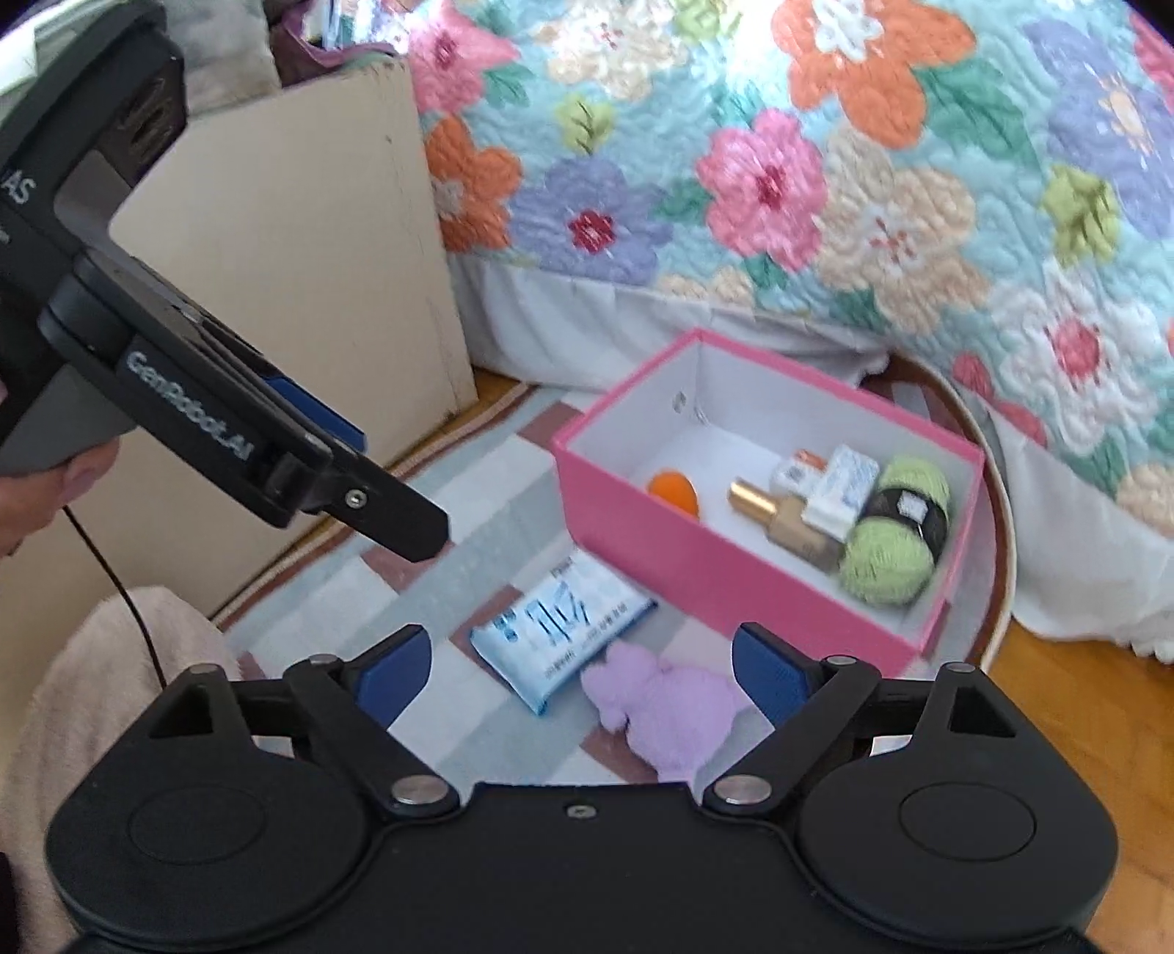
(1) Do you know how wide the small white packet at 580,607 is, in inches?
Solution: around 2.7 inches
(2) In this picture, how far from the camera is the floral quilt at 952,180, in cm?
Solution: around 25.1 centimeters
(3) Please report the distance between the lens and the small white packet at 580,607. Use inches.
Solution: around 15.8 inches
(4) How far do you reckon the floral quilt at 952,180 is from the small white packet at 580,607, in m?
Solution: around 0.410 meters
